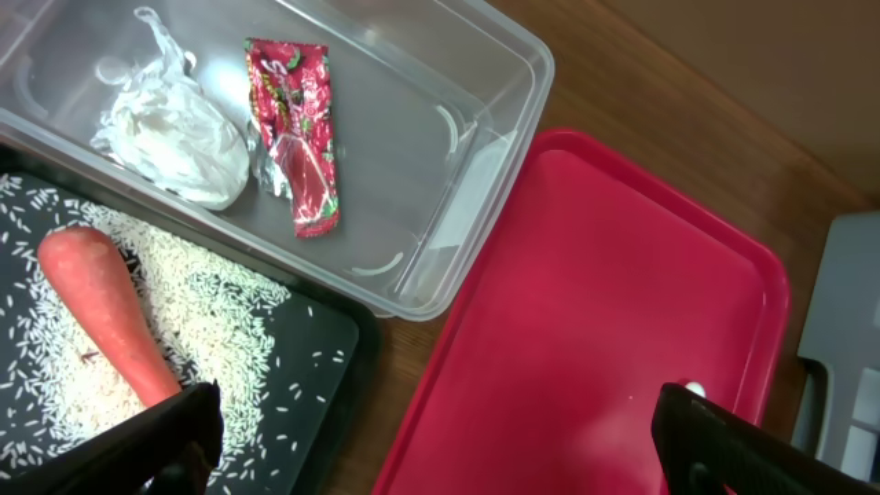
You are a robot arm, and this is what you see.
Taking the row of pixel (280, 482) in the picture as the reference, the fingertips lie above it.
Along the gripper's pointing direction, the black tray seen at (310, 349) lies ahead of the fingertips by 0.175 metres.
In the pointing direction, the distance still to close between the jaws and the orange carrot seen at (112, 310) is 0.141 metres.
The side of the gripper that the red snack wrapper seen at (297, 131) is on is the left.
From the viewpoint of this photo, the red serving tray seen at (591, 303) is 0.373 metres away.
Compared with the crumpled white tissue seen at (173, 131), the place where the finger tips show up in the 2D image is lower.
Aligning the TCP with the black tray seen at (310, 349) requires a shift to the left.
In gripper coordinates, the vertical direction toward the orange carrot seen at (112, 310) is down.
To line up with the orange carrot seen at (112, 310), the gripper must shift left.
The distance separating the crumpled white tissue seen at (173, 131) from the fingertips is 0.249 metres.
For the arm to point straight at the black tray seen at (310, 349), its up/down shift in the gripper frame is 0.126 metres down.
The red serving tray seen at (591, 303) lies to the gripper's right.
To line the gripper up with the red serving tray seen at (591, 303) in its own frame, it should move 0.126 metres to the right and 0.133 metres down.
